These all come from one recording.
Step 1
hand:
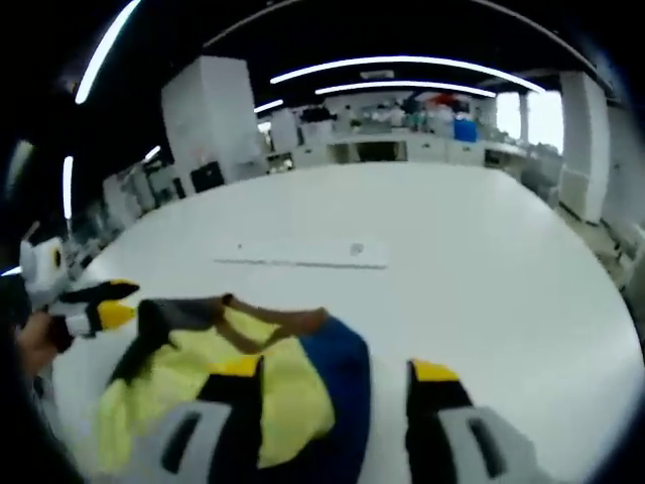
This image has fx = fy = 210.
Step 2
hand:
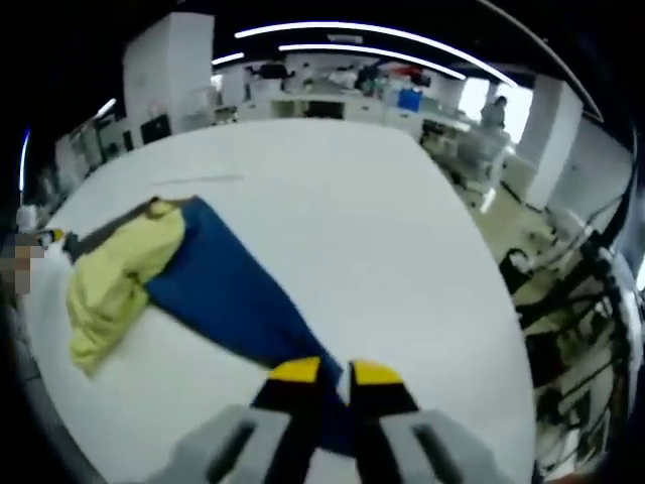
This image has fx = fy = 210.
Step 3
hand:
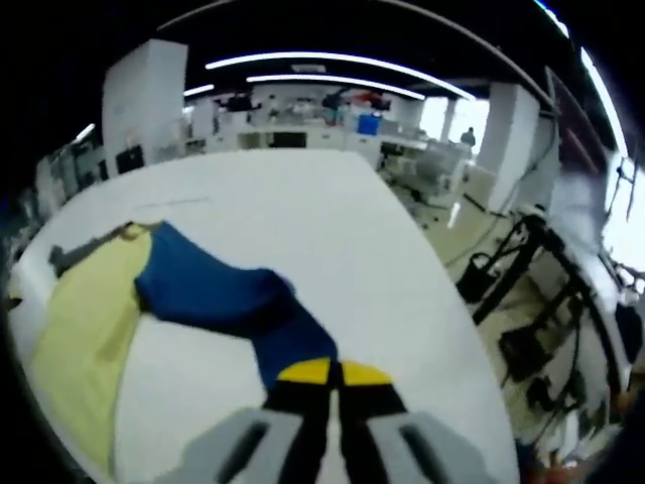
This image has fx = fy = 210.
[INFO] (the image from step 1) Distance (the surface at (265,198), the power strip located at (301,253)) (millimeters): 365
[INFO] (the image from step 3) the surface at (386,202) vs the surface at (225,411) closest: surface at (225,411)
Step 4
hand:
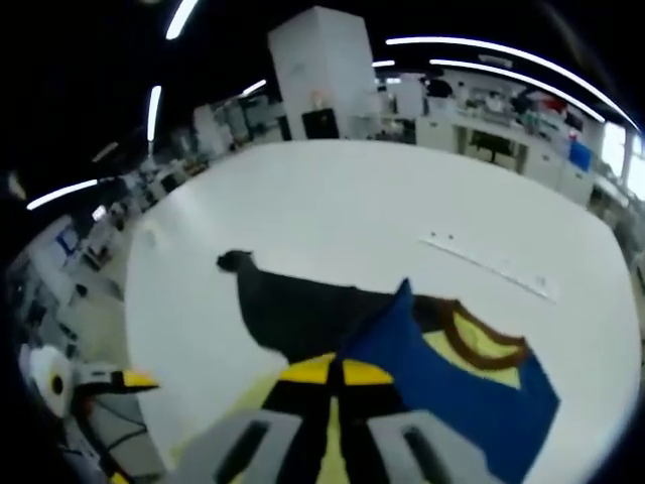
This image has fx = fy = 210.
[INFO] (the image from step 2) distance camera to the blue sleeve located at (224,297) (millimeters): 195
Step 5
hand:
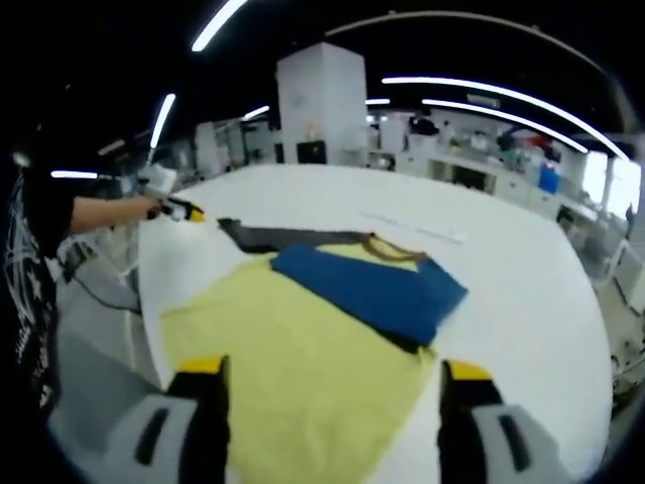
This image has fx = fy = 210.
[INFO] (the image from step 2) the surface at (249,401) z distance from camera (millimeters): 136
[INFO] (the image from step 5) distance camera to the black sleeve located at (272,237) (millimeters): 476
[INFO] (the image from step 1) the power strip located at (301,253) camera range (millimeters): 302
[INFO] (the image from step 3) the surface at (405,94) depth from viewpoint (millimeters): 4392
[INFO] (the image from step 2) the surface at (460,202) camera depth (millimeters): 370
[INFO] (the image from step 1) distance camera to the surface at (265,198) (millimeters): 583
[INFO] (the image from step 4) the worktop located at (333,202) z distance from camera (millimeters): 500
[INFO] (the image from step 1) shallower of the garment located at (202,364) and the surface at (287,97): garment located at (202,364)
